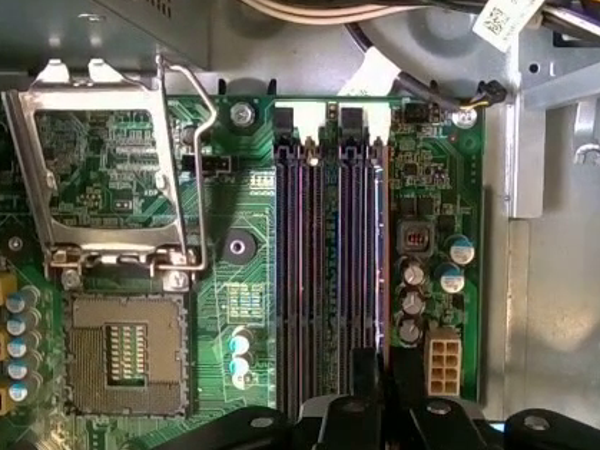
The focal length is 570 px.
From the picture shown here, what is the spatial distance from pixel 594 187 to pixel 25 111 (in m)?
0.188

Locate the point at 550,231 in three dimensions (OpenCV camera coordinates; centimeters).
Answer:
(9.0, 0.2, 19.7)

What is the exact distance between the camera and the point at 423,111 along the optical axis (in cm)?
17.7

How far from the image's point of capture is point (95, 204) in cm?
19.2

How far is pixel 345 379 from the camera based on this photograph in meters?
0.188

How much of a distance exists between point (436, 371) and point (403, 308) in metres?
0.023

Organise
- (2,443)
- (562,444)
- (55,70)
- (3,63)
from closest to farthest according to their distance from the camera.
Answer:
(562,444) < (55,70) < (3,63) < (2,443)

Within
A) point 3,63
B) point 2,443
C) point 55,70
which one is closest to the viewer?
point 55,70

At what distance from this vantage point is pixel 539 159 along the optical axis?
0.184 m

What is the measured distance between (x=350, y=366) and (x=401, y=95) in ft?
0.295

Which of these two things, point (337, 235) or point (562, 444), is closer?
point (562, 444)

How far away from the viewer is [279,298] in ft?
0.610

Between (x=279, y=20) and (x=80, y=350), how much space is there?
0.130 meters

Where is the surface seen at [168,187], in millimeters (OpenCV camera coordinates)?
(-40, -12, 176)

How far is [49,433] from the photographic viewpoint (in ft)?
0.667

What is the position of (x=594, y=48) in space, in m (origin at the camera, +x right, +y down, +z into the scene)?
(0.097, -0.058, 0.175)

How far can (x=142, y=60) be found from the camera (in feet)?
0.518

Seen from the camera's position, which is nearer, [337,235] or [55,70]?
[55,70]

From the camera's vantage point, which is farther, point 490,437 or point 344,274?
point 344,274

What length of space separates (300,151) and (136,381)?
97 mm

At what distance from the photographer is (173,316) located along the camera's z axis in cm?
19.3

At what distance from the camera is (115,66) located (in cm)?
16.5

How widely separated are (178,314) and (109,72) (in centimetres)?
8.1
